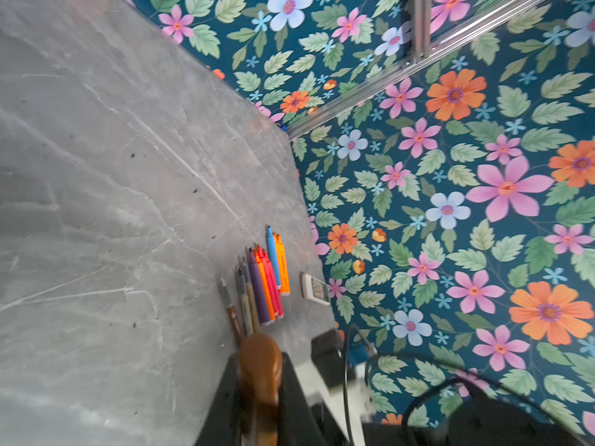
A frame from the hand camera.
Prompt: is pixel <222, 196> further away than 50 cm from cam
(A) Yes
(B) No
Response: B

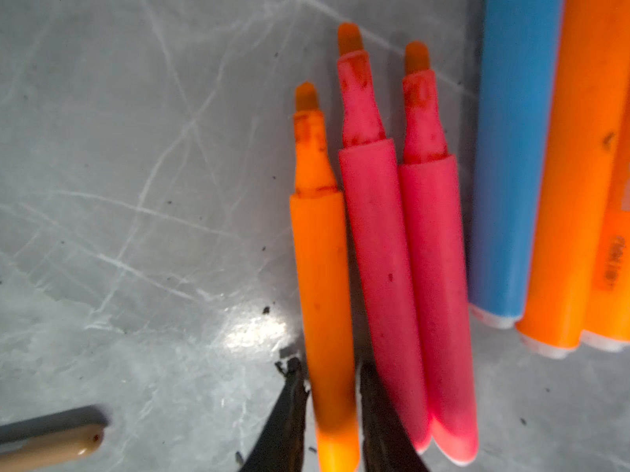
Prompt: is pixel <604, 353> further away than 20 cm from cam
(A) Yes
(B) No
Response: B

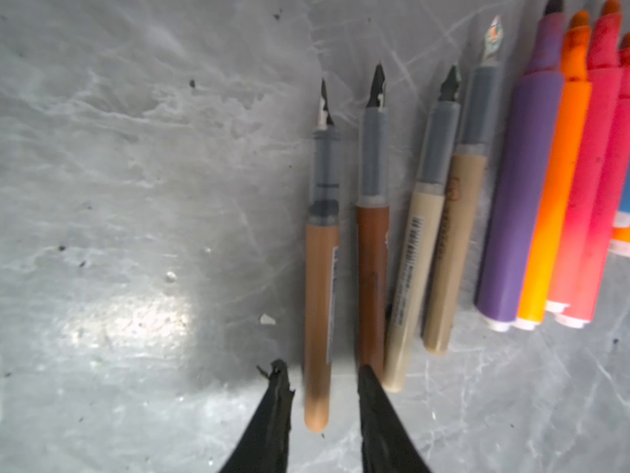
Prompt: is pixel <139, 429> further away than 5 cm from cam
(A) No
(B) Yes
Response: B

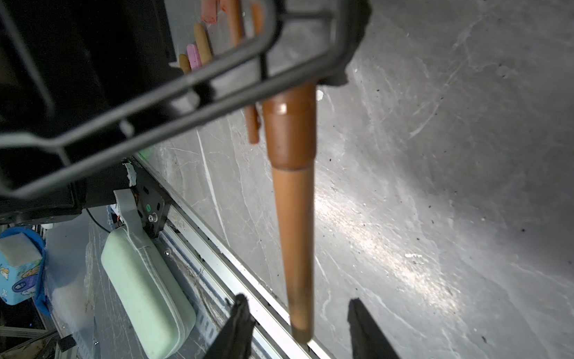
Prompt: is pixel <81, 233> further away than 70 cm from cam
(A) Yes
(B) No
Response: B

